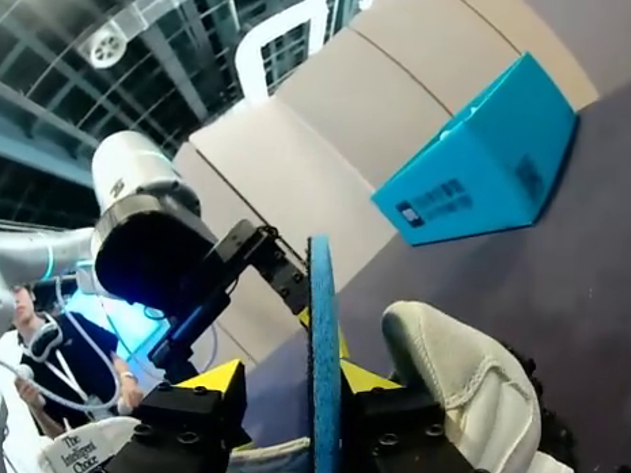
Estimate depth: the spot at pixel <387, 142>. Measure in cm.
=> Its depth is about 180.9cm.
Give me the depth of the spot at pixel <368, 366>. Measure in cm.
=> About 32.2cm from the camera.
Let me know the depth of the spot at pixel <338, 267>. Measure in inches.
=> I'd say 62.6in.
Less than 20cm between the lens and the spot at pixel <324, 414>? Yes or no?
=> yes
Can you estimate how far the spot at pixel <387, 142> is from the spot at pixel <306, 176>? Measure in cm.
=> 61.0cm
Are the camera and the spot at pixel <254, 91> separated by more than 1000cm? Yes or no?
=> no
